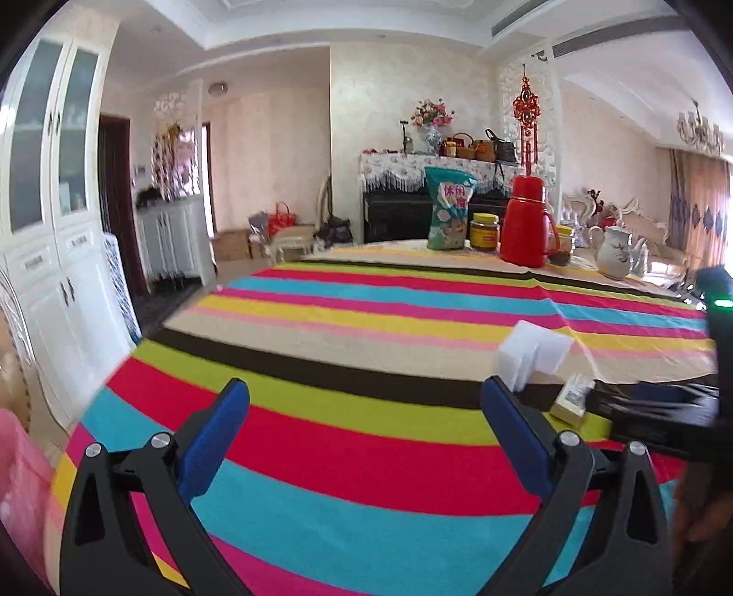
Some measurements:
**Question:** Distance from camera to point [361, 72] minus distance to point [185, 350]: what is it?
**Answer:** 1.73 metres

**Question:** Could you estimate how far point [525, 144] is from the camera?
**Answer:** 2.00 metres

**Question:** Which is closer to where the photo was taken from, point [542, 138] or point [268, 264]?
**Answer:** point [542, 138]

